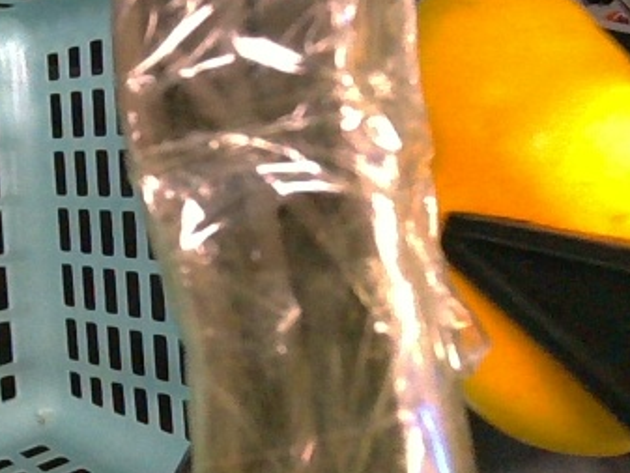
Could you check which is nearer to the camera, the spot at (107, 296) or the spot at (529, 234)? the spot at (529, 234)
